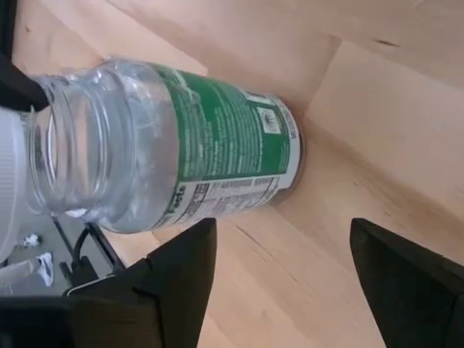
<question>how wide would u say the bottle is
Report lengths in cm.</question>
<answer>5.7</answer>
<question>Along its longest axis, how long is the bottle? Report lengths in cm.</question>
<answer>10.9</answer>
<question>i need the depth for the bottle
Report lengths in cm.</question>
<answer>9.9</answer>
